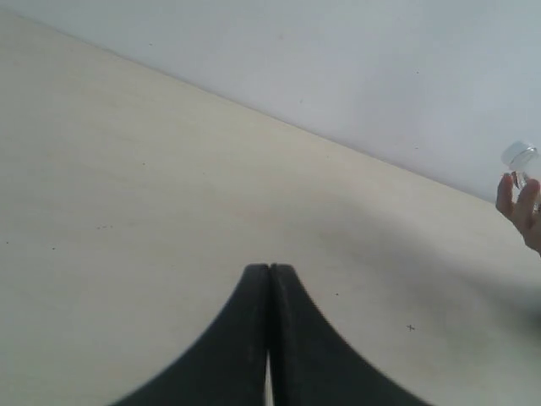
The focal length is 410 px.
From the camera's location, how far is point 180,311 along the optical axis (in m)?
0.326

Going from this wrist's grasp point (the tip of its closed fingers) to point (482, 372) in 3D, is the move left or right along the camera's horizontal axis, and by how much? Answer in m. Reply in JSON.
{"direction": "right", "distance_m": 0.216}

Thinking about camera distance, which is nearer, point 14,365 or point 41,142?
point 14,365

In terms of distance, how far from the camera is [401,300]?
465mm

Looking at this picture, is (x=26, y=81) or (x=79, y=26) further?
(x=79, y=26)

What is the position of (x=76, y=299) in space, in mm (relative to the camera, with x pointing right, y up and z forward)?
(-136, -81, 297)

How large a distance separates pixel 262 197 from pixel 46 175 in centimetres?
23.1

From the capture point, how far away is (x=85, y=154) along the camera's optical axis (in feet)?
1.382

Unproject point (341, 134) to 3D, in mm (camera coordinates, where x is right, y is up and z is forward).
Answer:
(132, 91, 753)

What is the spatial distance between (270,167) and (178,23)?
0.843ft

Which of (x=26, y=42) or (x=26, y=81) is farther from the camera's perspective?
(x=26, y=42)

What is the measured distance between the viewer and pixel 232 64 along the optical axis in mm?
659

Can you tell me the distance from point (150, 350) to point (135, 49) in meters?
0.484

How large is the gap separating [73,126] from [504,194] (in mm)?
480

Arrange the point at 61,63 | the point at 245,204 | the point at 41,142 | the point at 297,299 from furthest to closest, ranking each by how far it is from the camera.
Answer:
the point at 61,63 → the point at 245,204 → the point at 41,142 → the point at 297,299

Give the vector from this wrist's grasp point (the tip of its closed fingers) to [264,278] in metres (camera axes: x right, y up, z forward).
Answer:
(-0.003, 0.008, -0.015)

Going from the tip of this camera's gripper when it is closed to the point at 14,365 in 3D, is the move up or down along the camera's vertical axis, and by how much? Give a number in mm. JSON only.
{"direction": "down", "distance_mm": 75}

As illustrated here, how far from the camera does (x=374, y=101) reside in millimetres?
718

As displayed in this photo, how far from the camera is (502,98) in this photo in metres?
0.732

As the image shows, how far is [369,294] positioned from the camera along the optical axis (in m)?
0.448

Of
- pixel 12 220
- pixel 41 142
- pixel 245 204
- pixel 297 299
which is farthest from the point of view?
pixel 245 204

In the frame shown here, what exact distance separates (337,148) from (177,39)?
1.042ft

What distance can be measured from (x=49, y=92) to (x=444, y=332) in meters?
0.513

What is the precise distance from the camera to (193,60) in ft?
2.136

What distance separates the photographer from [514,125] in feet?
2.522

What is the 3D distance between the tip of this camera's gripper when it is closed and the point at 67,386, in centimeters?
20.0

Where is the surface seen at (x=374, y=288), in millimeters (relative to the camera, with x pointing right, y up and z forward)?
(116, -115, 460)
